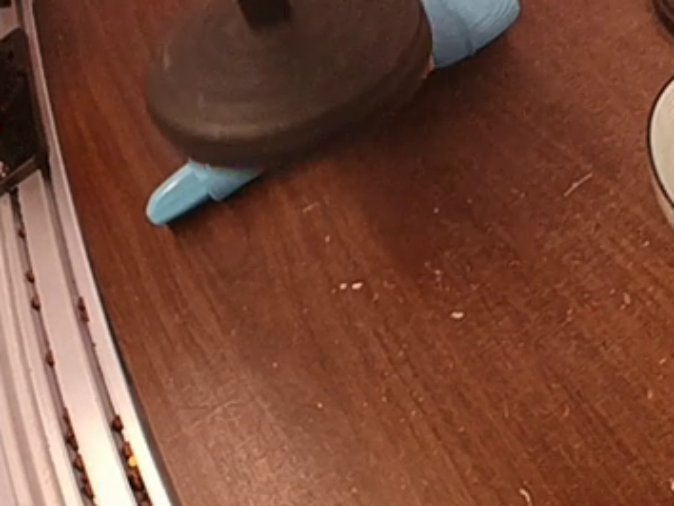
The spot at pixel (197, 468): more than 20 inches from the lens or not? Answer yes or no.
No

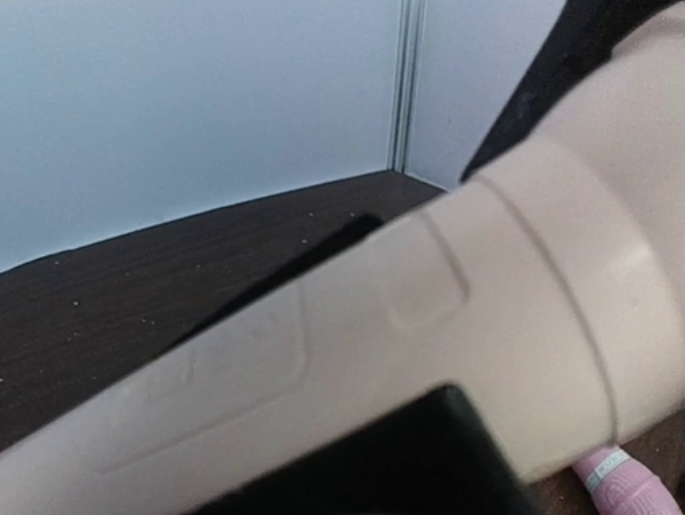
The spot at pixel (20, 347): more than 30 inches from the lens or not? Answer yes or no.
No

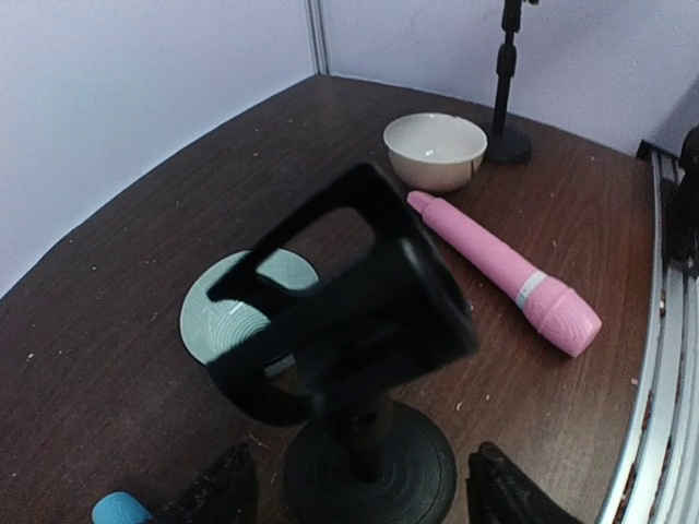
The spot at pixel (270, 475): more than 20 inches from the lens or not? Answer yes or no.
No

